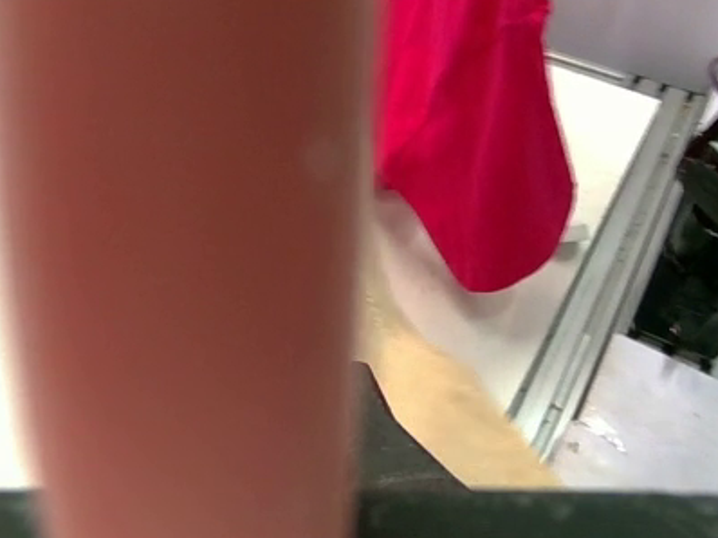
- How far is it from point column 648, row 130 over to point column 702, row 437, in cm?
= 34.3
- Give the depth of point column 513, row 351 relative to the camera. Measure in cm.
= 56.1
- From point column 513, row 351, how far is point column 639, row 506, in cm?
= 54.0
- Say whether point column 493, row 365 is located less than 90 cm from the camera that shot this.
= yes
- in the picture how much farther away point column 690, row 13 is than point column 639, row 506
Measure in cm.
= 73.1
